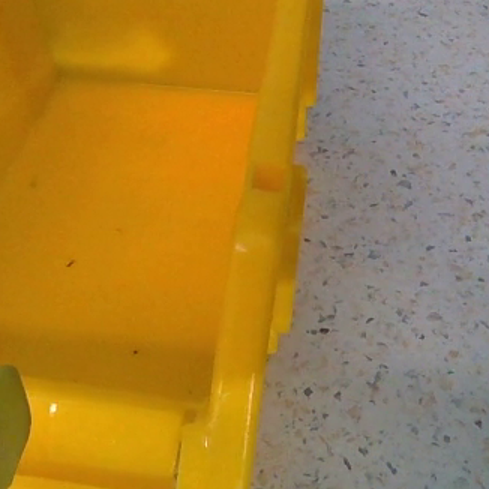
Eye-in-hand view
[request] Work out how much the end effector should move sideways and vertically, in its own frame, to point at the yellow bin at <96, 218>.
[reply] 7.5 cm left, 3.1 cm down
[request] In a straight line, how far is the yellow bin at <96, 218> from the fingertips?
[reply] 13.6 cm
